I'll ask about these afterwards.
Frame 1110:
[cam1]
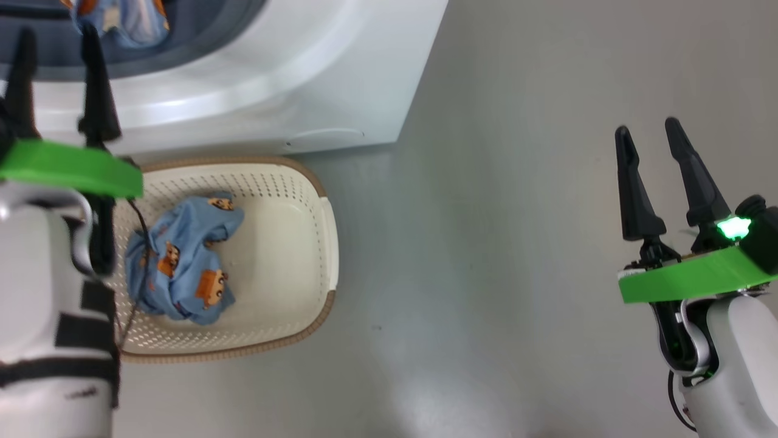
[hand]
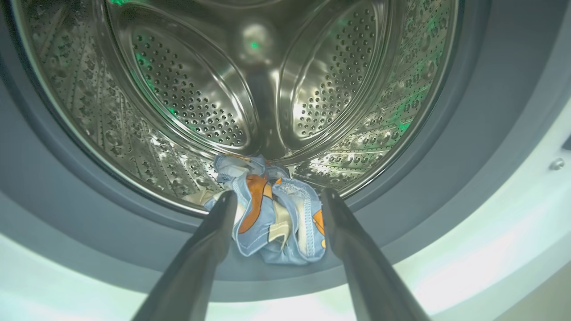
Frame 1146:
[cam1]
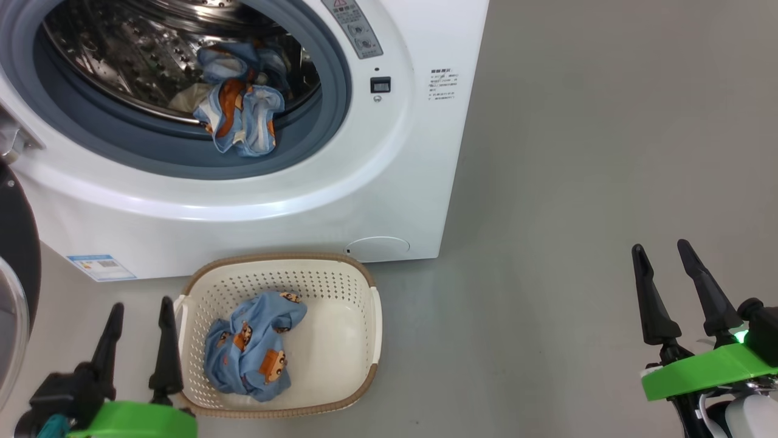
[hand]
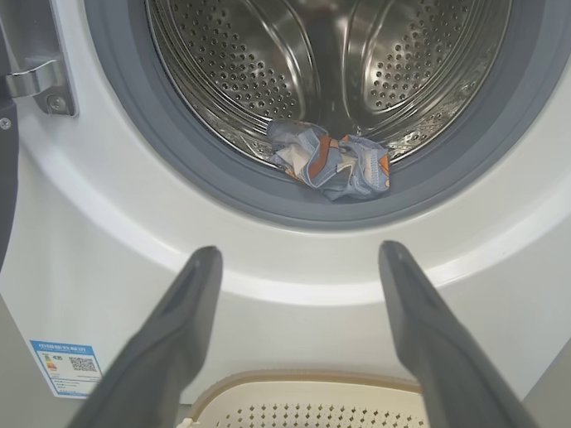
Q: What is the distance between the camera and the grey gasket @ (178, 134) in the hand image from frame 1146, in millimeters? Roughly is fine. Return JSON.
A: {"answer_mm": 303}
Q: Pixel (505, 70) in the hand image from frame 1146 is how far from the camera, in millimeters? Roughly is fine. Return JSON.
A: {"answer_mm": 273}
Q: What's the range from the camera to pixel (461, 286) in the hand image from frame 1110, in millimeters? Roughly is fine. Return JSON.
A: {"answer_mm": 172}
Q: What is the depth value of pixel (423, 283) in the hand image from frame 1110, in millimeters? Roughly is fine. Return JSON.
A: {"answer_mm": 172}
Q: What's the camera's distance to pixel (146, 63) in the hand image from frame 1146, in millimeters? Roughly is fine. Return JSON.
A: {"answer_mm": 273}
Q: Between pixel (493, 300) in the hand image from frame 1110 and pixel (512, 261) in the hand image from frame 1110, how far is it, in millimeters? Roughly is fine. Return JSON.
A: {"answer_mm": 39}
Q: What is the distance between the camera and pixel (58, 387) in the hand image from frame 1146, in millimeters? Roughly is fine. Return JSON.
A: {"answer_mm": 493}
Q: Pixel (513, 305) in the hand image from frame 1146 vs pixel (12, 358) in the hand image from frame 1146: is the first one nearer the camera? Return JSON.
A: {"answer": true}
